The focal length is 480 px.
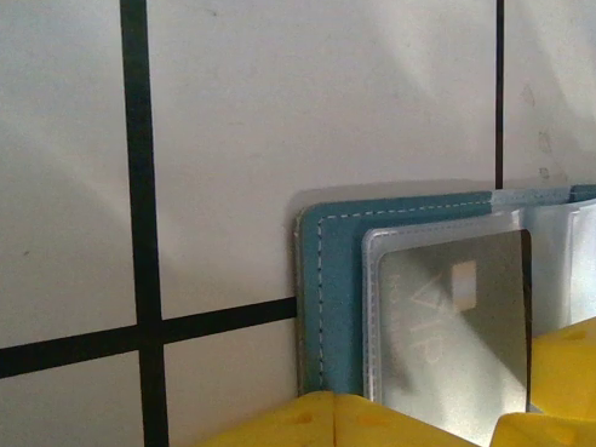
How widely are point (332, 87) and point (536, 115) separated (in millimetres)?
82

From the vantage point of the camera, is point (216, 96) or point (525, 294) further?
point (525, 294)

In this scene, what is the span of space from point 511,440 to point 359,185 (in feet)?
0.20

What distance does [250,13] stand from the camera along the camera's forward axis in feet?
0.28

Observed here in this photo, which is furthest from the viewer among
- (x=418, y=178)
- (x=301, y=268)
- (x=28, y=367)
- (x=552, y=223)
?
(x=552, y=223)

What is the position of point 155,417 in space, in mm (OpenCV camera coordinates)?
(-23, 31, 76)

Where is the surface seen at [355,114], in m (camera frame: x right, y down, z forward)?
(0.012, -0.022, 0.099)

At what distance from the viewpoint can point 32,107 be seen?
6.5cm

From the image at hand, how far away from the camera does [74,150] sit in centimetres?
6.8

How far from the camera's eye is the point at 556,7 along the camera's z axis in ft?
0.49

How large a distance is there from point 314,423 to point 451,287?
1.87 inches

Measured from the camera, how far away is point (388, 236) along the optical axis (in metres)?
0.09

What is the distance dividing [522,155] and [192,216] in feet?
0.35

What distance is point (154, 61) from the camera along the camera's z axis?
0.07 metres

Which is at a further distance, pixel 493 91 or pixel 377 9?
pixel 493 91

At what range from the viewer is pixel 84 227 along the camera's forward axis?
2.73 inches

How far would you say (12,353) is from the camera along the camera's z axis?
64mm
